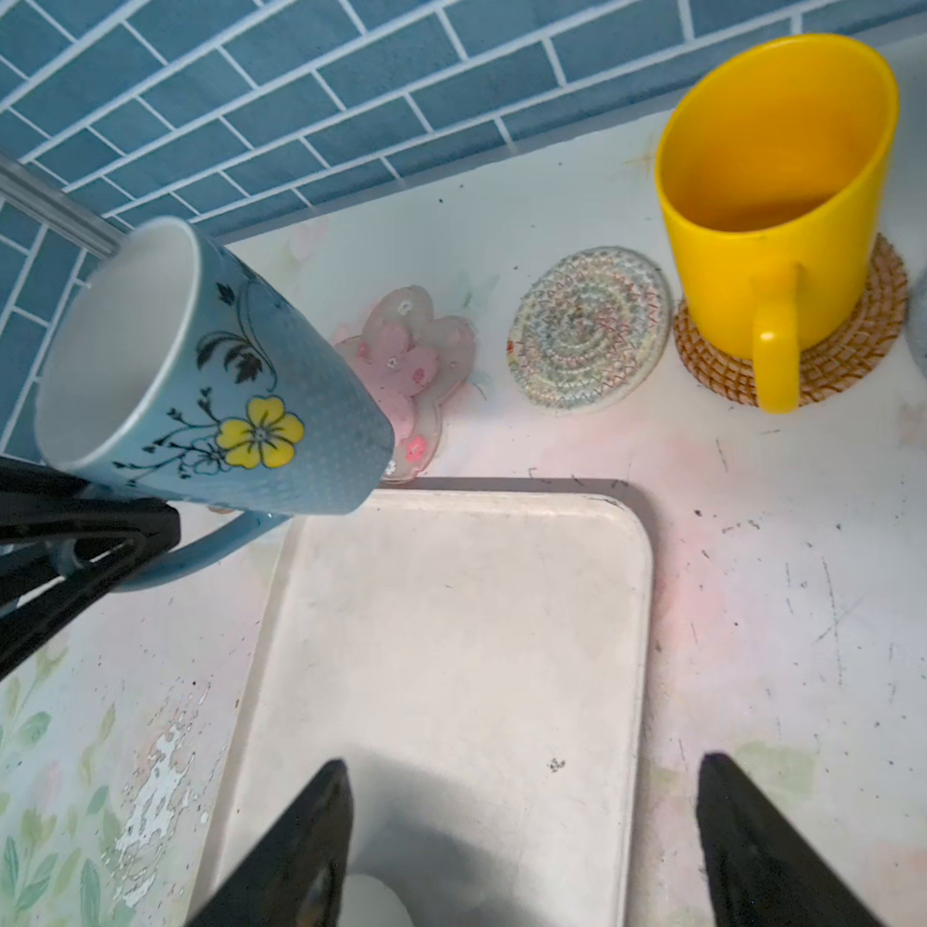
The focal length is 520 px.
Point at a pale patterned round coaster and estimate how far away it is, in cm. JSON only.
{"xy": [590, 330], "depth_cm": 32.4}
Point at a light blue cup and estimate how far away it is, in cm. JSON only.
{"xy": [198, 400], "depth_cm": 14.9}
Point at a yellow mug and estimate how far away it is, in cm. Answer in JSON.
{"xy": [775, 143], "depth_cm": 23.0}
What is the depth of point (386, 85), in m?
0.418
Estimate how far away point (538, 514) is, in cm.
30.7
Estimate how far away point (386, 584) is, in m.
0.343
